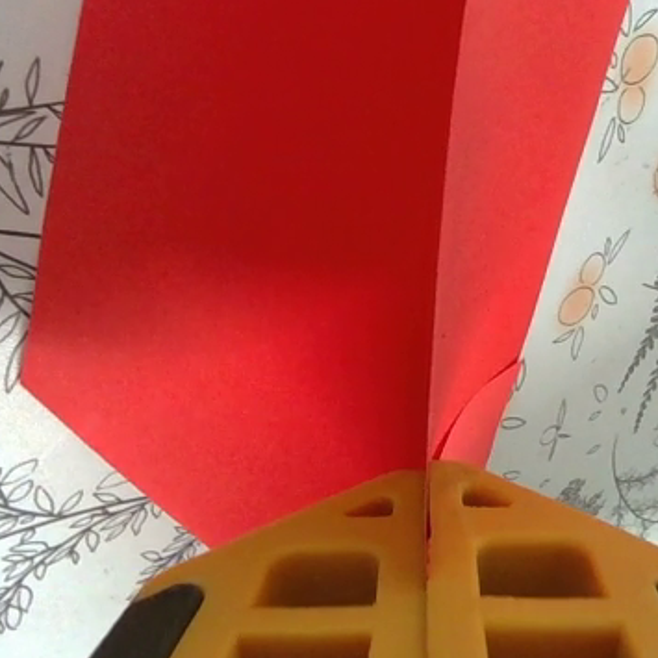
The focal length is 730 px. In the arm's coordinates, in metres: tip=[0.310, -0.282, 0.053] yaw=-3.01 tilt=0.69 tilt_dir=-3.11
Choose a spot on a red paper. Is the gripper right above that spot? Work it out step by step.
Red paper: pixel (232, 327)
Going straight down, the gripper lands at: (287, 366)
Offset right in the picture ≈ -0.008 m
Offset up in the picture ≈ 0.010 m
Picture right, in the arm's axes = (cos(yaw), sin(yaw)) = (cos(-3.01), sin(-3.01)) = (-0.991, -0.131)
Picture up, in the arm's axes = (-sin(yaw), cos(yaw)) = (0.131, -0.991)
Move = offset right * picture right + offset up * picture up = -0.008 * (-0.991, -0.131) + 0.010 * (0.131, -0.991) = (0.009, -0.009) m
Target = tip + move = (0.310, -0.282) + (0.009, -0.009) = (0.319, -0.291) m
Distance to move = sqrt(0.009^2 + (-0.009)^2) = 0.013 m
Lined up (within 0.02 m)? 0.013 < 0.02, so yes
